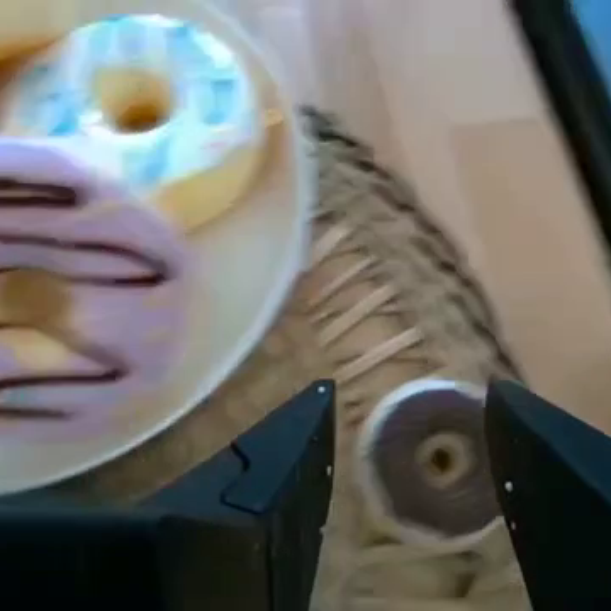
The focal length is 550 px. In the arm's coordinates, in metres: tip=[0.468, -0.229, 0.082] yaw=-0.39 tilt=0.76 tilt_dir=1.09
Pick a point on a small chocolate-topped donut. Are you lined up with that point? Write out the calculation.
Small chocolate-topped donut: pixel (430, 462)
Going straight down, the gripper lands at: (370, 451)
Offset right in the image ~ 0.018 m
Offset up in the image ~ -0.004 m
Image right, in the arm's axes = (cos(yaw), sin(yaw)) = (cos(-0.39), sin(-0.39)) = (0.925, -0.380)
Image up, in the arm's axes = (-sin(yaw), cos(yaw)) = (0.380, 0.925)
Move = offset right * image right + offset up * image up = 0.018 * (0.925, -0.380) + (-0.004) * (0.380, 0.925) = (0.015, -0.011) m
Target = tip + move = (0.468, -0.229) + (0.015, -0.011) = (0.483, -0.240) m
Length of the move = sqrt(0.015**2 + (-0.011)**2) = 0.019 m
Lined up (within 0.02 m)? 0.019 < 0.02, so yes
